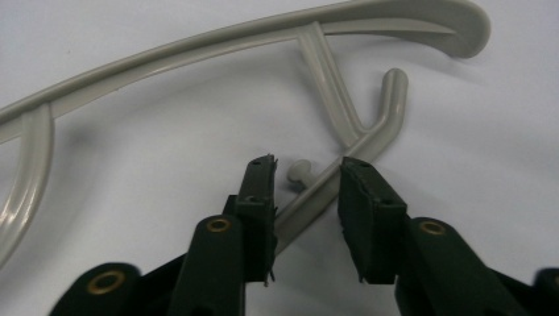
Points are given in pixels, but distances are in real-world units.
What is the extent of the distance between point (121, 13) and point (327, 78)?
0.112 m

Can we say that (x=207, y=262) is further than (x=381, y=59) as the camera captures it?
No

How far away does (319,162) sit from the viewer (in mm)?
104

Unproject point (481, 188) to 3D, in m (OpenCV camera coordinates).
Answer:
(0.083, 0.013, 0.116)

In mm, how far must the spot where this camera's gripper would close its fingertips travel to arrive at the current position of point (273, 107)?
29

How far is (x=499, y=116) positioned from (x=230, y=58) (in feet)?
0.408

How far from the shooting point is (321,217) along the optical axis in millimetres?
95

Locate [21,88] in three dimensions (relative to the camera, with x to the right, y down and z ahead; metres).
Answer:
(-0.117, -0.031, 0.129)

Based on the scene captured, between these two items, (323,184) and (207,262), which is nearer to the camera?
(207,262)

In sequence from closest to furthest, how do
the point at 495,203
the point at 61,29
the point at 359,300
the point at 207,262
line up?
the point at 207,262 < the point at 359,300 < the point at 495,203 < the point at 61,29

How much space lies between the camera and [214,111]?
5.05 inches

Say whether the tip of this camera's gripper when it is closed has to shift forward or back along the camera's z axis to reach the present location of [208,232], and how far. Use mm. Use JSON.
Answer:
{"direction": "back", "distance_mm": 48}

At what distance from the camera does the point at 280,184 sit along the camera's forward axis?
0.327ft

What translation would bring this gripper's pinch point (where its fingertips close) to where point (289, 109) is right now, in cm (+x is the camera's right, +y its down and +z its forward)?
(-0.5, -2.5, 0.1)

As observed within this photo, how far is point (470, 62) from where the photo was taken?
0.443 ft

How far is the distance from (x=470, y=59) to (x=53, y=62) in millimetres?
197

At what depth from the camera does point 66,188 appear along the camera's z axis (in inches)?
4.38

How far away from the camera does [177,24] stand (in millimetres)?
141

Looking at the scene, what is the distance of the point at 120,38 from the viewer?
0.138m

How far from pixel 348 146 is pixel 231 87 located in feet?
0.202

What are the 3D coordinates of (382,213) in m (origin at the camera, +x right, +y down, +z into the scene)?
(0.025, 0.013, 0.068)

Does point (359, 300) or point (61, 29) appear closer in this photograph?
point (359, 300)

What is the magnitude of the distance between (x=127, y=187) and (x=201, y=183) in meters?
0.031

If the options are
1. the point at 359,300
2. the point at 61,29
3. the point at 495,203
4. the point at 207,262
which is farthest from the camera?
the point at 61,29

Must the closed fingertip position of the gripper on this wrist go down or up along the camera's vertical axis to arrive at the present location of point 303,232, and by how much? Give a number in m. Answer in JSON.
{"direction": "down", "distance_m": 0.018}

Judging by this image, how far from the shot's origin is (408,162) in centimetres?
12.0

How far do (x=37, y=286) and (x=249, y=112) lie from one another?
90mm
